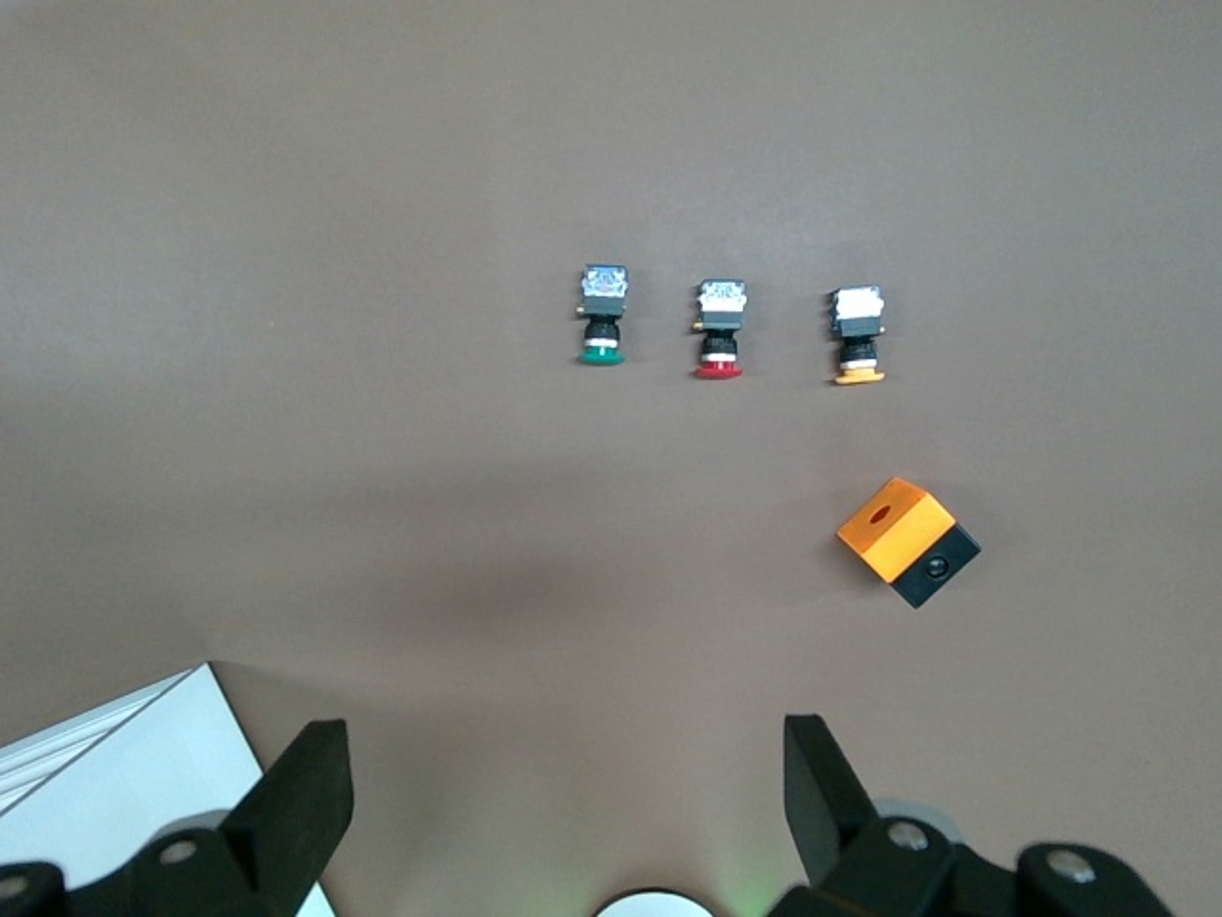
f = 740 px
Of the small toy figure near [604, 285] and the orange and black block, the orange and black block is taller.
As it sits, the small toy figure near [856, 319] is 27 mm tall.
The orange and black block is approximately 90 mm in width.
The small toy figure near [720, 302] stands 30 mm high.
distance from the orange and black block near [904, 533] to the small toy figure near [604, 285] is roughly 310 mm
